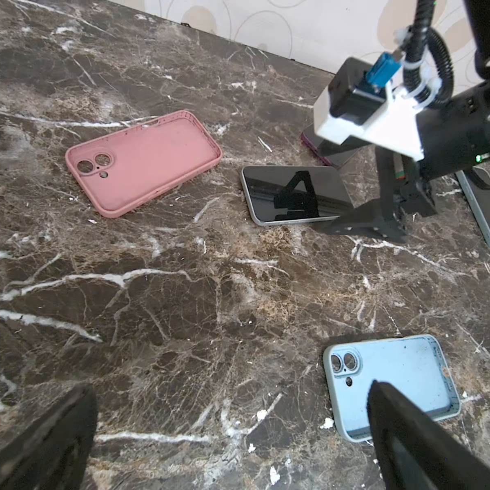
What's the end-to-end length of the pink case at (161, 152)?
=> I'd guess 152 millimeters.
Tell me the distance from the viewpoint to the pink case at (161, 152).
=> The pink case at (161, 152) sits about 296 millimeters away.
